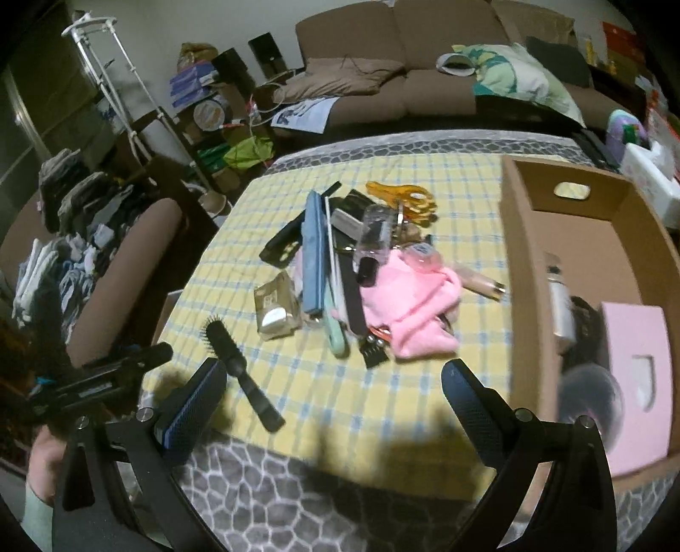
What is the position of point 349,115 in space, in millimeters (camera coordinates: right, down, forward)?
(58, -666, 892)

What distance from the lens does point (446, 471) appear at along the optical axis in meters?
0.167

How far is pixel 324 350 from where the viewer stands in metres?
0.276

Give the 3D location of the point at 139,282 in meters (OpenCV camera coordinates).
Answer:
(-0.632, -0.001, 0.682)

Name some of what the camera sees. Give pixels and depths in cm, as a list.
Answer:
- gold packet [274, 312]: 29.6 cm
- bottle [559, 297]: 17.3 cm
- cardboard box [527, 238]: 17.9 cm

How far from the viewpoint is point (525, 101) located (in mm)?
586

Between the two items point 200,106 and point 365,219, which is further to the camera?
point 200,106

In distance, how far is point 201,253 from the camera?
950 mm

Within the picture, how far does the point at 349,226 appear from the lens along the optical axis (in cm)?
31.2

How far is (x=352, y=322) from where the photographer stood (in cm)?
24.4

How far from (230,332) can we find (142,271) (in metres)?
0.615

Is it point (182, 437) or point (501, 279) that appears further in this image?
point (501, 279)

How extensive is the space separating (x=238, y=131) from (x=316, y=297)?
132.7 cm

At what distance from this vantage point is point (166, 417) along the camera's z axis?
0.065 metres

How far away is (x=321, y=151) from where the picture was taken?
0.592 metres

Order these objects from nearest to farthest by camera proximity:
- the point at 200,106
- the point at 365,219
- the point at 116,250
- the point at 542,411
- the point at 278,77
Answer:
the point at 542,411
the point at 365,219
the point at 116,250
the point at 278,77
the point at 200,106

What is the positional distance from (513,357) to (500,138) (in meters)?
0.486

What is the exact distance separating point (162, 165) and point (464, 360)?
106.4 cm
